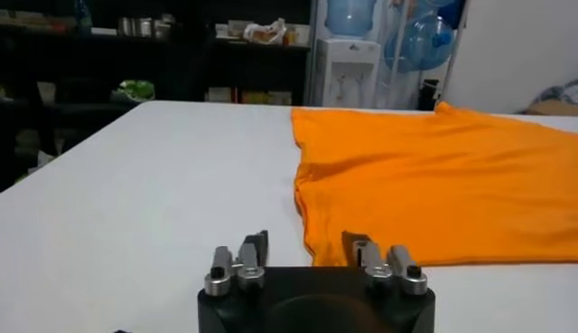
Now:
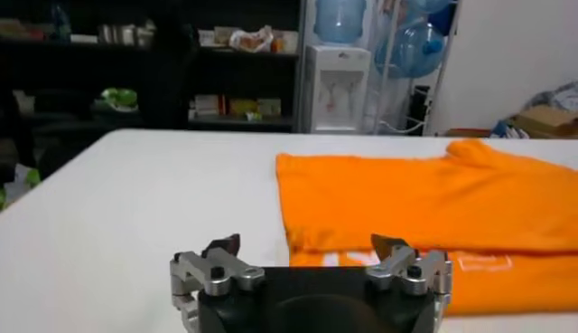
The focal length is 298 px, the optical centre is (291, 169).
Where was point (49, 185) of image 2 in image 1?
[98, 138]
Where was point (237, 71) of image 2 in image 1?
[250, 64]
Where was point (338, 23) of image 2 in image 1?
[349, 16]
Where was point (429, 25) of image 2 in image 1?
[439, 18]
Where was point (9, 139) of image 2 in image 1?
[31, 130]
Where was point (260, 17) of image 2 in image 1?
[273, 12]
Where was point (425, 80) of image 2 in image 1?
[434, 75]
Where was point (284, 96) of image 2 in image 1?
[294, 88]
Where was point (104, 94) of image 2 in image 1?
[122, 84]
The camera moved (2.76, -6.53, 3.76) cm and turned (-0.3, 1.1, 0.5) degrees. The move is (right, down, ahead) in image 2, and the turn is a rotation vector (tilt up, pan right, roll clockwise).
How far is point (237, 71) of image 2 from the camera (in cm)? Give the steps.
In image 1: (250, 64)
Lens distortion: small
Corrected for the turn = (250, 64) rotated by (0.3, -1.1, -0.5) degrees = (243, 62)
Parallax in y = 62 - 71 = -9 px, too small to triangulate
Depth by eye ~ 179.0 cm
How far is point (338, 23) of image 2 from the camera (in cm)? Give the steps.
In image 1: (349, 16)
Lens distortion: small
Corrected for the turn = (349, 16) rotated by (0.3, -1.1, -0.5) degrees = (342, 14)
Parallax in y = 14 - 23 = -9 px, too small to triangulate
Depth by eye ~ 153.9 cm
